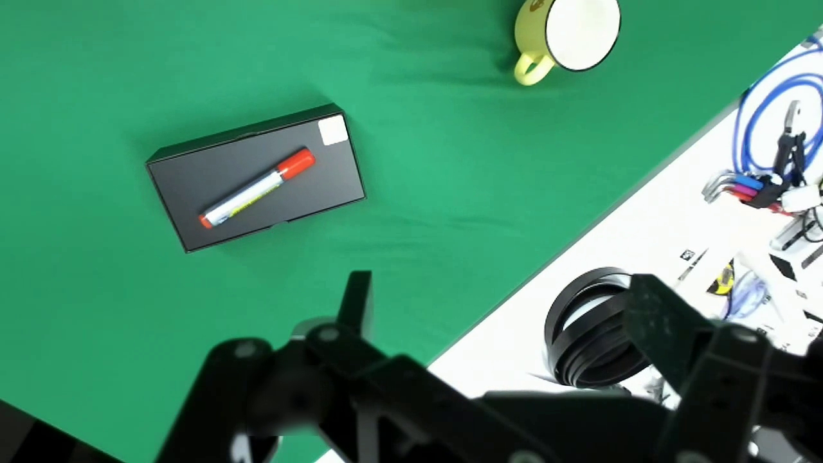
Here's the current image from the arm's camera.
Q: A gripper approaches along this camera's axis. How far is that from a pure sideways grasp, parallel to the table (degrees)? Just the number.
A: 64
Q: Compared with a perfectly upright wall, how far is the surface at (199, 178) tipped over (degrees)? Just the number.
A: 86
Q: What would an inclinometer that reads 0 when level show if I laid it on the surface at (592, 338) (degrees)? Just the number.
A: 46
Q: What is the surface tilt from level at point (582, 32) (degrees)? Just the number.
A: 3
